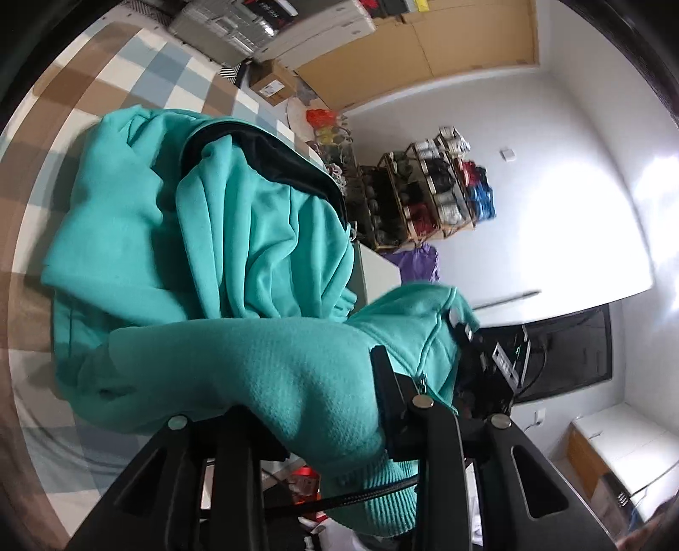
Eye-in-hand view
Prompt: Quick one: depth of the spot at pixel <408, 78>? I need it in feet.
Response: About 5.1 feet.

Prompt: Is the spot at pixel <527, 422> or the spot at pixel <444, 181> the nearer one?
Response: The spot at pixel <444, 181>.

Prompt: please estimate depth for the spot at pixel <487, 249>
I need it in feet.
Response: About 4.6 feet.

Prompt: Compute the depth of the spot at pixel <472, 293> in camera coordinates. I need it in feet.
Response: About 4.7 feet.

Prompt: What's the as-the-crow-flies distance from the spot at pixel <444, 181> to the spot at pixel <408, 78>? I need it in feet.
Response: About 3.8 feet.

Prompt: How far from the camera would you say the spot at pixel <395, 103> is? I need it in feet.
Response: About 5.8 feet.

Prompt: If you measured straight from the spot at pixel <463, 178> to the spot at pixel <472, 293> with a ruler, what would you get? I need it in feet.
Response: About 2.2 feet.

